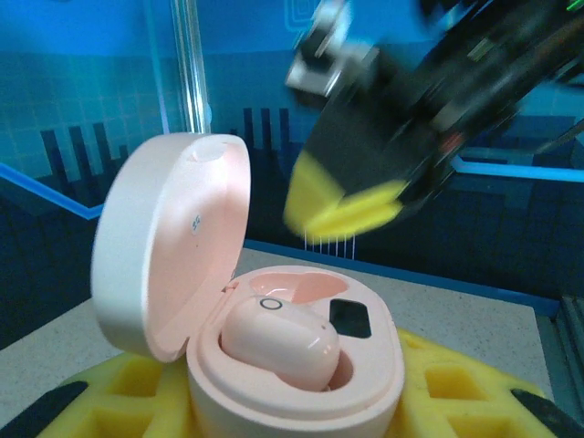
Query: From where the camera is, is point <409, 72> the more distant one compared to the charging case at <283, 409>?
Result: yes
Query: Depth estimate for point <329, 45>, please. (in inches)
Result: 8.9 in
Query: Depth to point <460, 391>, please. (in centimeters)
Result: 6.4 cm
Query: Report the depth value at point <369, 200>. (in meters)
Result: 0.183 m
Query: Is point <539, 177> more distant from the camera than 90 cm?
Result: no
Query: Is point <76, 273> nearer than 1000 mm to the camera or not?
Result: yes
